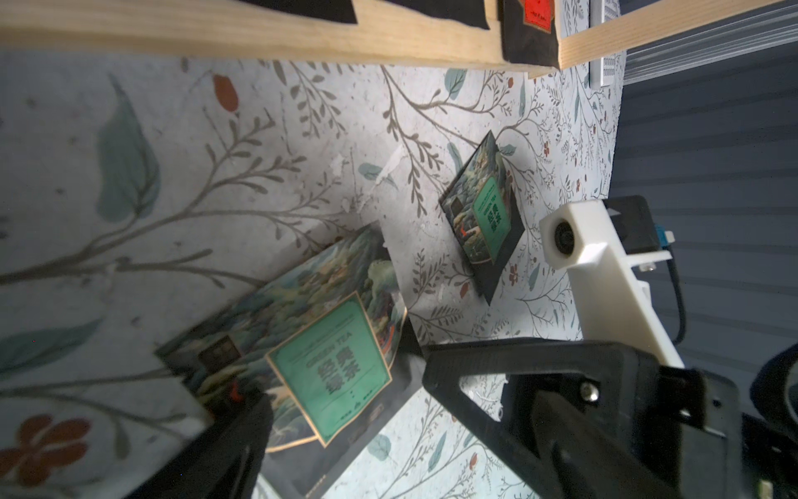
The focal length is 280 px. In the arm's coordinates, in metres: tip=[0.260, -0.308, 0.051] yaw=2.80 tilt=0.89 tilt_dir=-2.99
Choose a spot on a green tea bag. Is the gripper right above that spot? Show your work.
Green tea bag: pixel (323, 366)
Going straight down, the gripper lands at: (346, 375)
Error right in the image ≈ -0.010 m
Error up in the image ≈ 0.007 m
Image right, in the arm's axes = (cos(yaw), sin(yaw)) = (cos(2.80), sin(2.80)) = (-0.942, 0.335)
Image up, in the arm's axes = (-sin(yaw), cos(yaw)) = (-0.335, -0.942)
Move = error right × image right + error up × image up = -0.010 × (-0.942, 0.335) + 0.007 × (-0.335, -0.942) = (0.007, -0.010) m
New position = tip + move = (0.260, -0.308) + (0.007, -0.010) = (0.267, -0.318) m
Distance to move = √(0.007² + (-0.010)²) = 0.012 m
Lined up (within 0.02 m)? 0.012 < 0.02, so yes
